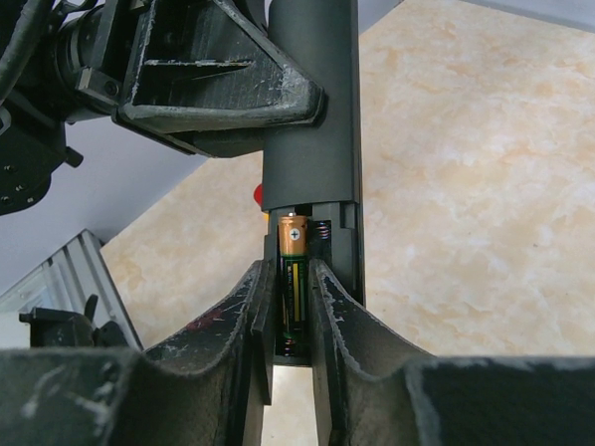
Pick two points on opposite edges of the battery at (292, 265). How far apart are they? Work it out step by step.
Physical size ~ 4.2 cm
Opposite edges: (291, 339), (293, 214)
Apparent size = sqrt((293 - 291)**2 + (339 - 214)**2) = 125 px
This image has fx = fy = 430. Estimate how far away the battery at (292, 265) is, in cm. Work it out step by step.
Distance from the camera = focal length * physical size / apparent size = 430 * 4.2 / 125 = 14.4 cm
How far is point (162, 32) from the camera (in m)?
0.186
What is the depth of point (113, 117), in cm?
18.7
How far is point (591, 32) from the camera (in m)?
0.579
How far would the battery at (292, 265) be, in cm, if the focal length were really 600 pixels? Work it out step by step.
Distance from the camera = focal length * physical size / apparent size = 600 * 4.2 / 125 = 20.2 cm
